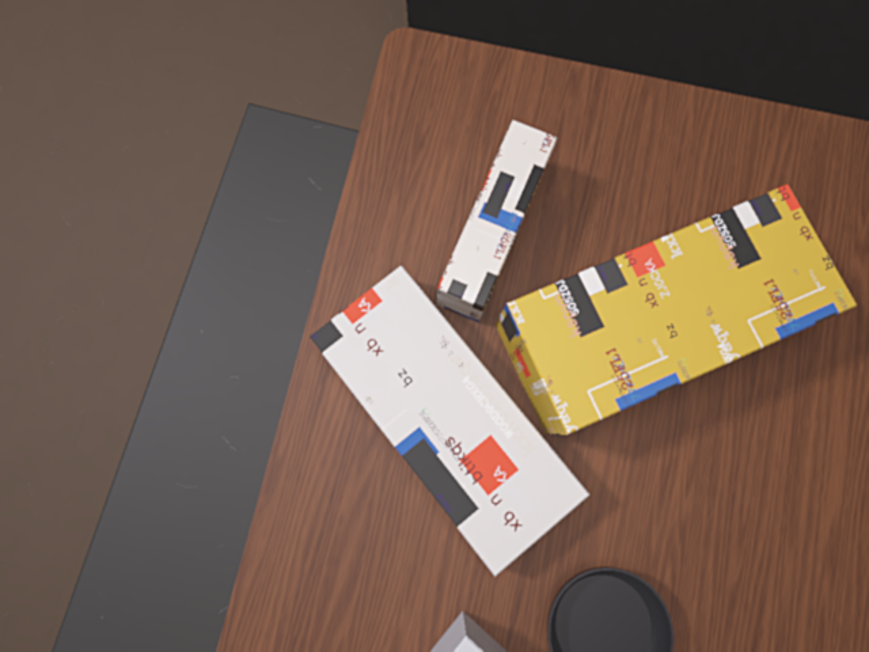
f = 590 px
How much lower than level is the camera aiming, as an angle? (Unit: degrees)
80 degrees

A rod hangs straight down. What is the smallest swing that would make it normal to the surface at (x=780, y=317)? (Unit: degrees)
0 degrees

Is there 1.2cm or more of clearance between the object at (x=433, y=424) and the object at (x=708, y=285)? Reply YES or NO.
NO

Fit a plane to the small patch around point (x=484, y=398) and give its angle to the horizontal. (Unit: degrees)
0 degrees

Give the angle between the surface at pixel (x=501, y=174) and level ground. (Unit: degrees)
0 degrees

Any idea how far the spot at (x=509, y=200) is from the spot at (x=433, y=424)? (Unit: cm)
12.8cm

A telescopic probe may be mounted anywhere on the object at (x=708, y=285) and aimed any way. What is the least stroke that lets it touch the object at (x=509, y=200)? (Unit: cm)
1.0cm

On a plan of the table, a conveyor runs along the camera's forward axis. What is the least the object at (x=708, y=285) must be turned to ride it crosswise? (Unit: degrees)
23 degrees

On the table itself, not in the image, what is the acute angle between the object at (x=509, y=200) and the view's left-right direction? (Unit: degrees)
66 degrees

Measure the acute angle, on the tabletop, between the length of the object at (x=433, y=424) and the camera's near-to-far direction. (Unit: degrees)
37 degrees

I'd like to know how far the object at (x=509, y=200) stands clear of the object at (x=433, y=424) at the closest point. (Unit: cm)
0.5cm

